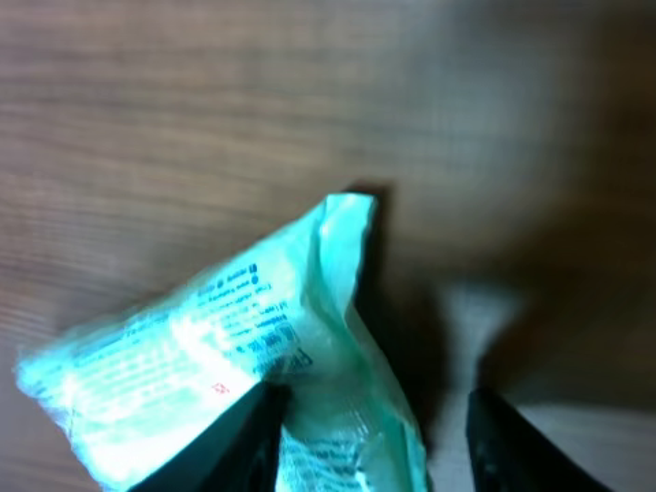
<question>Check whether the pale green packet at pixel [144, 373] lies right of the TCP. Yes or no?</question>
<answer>No</answer>
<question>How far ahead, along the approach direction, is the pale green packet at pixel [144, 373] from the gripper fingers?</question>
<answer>0.013 m</answer>
